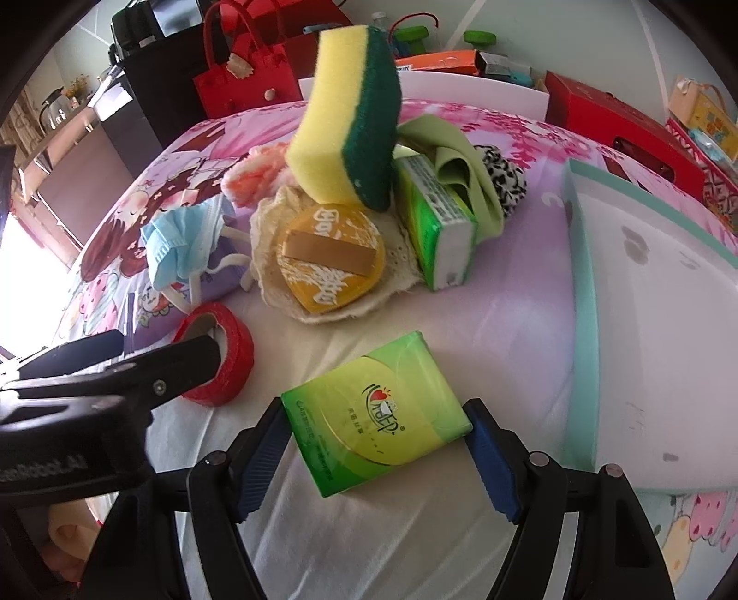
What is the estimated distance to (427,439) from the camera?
0.316 feet

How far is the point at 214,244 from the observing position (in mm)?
151

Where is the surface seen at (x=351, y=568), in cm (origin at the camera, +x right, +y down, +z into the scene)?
(-1.0, 10.5, 8.9)

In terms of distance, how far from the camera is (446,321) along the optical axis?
140mm

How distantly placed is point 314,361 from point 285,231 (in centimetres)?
6.6

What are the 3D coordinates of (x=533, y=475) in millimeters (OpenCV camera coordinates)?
(47, 44, 65)

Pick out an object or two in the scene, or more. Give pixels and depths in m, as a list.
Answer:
- orange puff (330,259): 0.127 m
- black-white scrunchie (505,180): 0.148 m
- green tissue pack (374,411): 0.101 m
- yellow-green sponge (351,120): 0.091 m

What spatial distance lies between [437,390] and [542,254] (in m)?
0.119

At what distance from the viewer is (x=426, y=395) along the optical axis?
0.101m

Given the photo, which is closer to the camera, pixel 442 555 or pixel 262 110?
pixel 442 555

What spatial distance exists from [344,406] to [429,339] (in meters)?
0.055

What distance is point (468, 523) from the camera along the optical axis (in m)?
0.094

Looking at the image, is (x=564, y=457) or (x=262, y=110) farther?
(x=262, y=110)

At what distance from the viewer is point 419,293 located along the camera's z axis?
0.149 metres

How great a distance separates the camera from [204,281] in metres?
0.144

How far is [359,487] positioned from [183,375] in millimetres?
84

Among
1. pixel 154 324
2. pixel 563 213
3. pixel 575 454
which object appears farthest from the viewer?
pixel 563 213

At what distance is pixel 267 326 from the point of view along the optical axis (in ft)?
0.492
